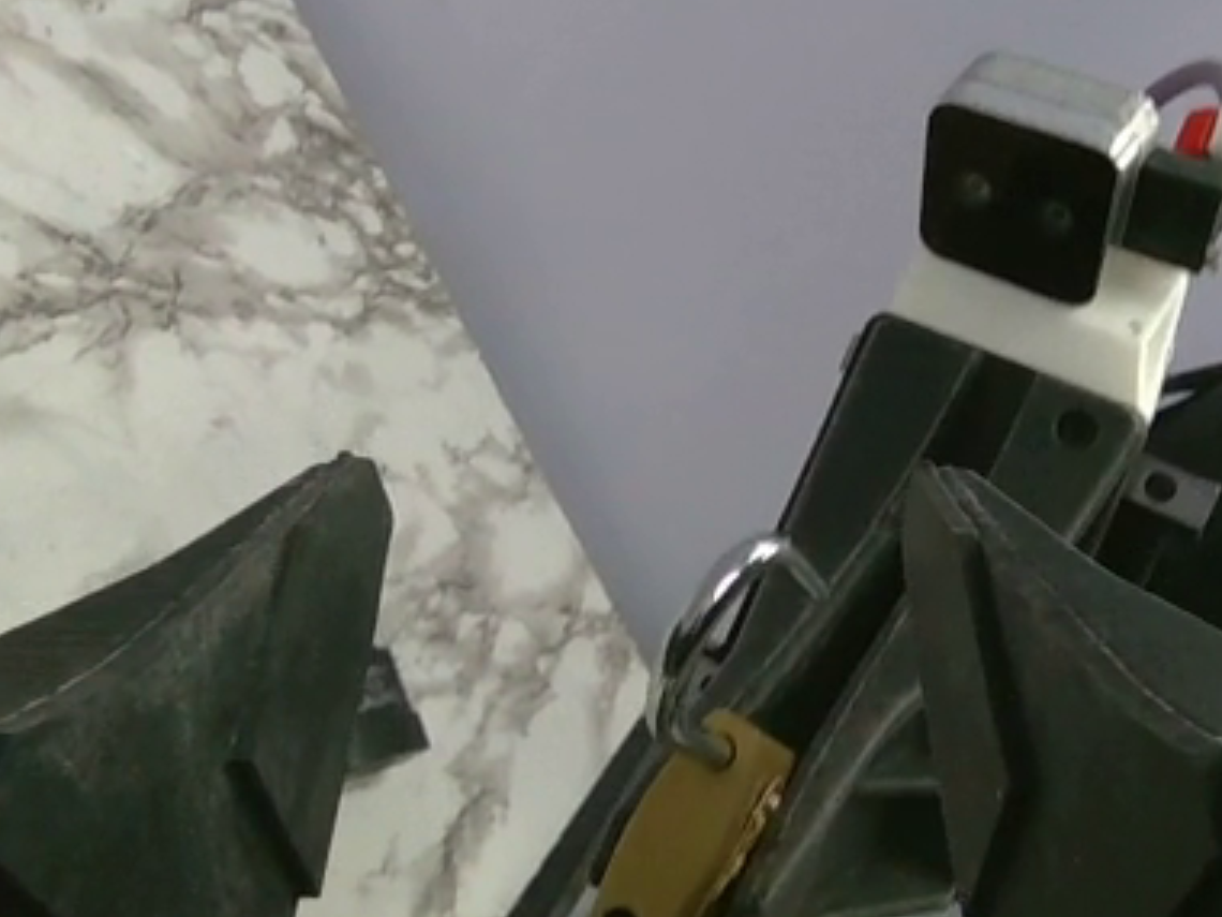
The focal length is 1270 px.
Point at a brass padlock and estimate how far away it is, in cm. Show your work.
Position in the image: (693, 834)
Opposite edges: (629, 823), (737, 874)
Apparent size = sqrt((737 - 629)^2 + (874 - 823)^2) = 119 px
True size ≈ 1.7 cm
Distance from the camera = focal length * true size / apparent size = 1270 * 1.7 / 119 = 18.1 cm
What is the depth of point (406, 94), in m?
0.807
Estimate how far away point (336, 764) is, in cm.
13.2
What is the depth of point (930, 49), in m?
0.724
